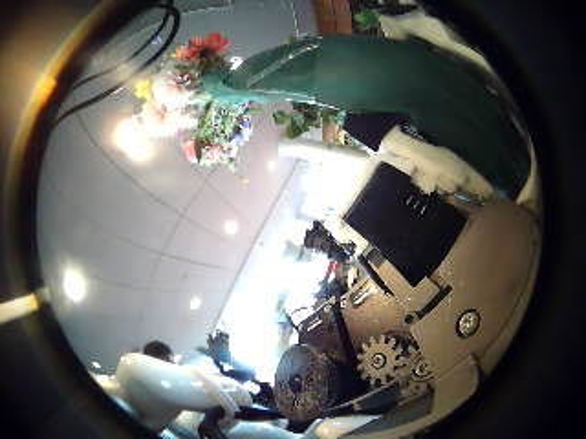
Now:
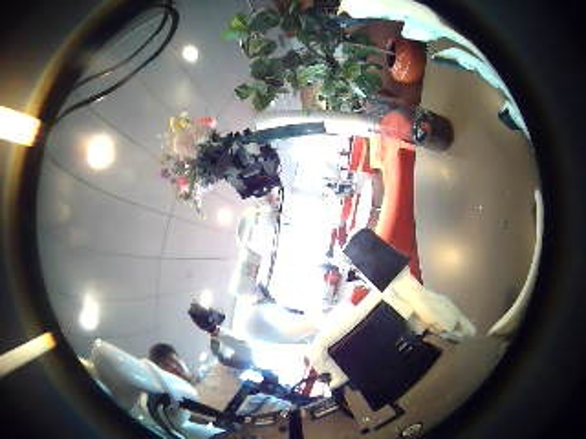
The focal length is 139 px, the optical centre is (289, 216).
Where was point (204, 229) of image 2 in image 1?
[210, 236]
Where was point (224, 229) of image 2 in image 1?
[228, 240]
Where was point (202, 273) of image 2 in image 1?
[197, 278]
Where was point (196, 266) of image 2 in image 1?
[194, 270]
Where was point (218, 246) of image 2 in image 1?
[219, 255]
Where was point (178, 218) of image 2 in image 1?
[189, 220]
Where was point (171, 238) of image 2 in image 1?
[177, 237]
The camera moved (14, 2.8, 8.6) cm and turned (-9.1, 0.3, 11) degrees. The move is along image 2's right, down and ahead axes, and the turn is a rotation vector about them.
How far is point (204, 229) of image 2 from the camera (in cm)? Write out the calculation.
In image 1: (210, 236)
Lens distortion: too large to triangulate
Depth ≈ 221.0 cm
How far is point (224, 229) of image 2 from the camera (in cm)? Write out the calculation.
In image 1: (228, 240)
Lens distortion: small
Without the rotation = (228, 240) rotated by (9.1, -0.3, -11) degrees = (232, 229)
Parallax in x = 232 - 224 = 8 px, too small to triangulate
Depth ≈ 273.0 cm
